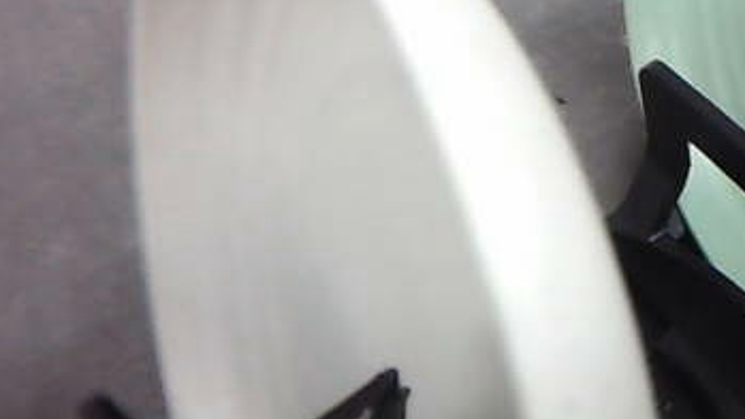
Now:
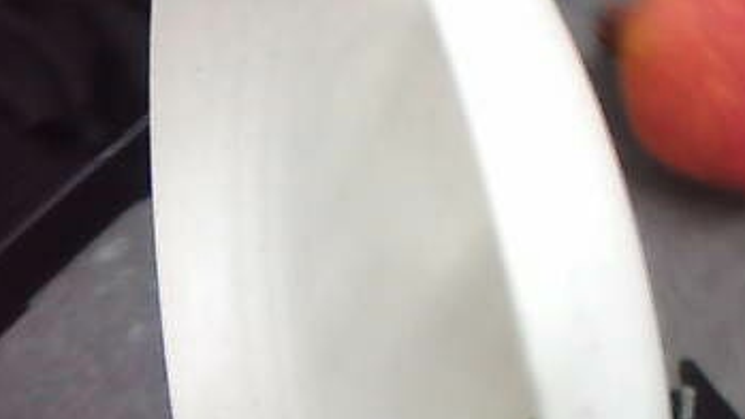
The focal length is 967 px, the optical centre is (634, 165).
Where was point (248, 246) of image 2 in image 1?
out of view
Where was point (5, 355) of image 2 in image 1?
out of view
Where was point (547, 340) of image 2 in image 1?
moved
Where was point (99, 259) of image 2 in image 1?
out of view
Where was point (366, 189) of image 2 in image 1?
out of view
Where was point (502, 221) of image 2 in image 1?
moved
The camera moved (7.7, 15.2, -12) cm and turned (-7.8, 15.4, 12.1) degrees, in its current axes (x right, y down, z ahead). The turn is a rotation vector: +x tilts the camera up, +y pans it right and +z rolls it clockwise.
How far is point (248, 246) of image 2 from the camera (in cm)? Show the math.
Match in image 1: out of view, so can't triangulate
Depth by eye: about 22.5 cm
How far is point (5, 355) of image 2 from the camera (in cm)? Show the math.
Match in image 1: out of view, so can't triangulate
Depth by eye: about 30.4 cm
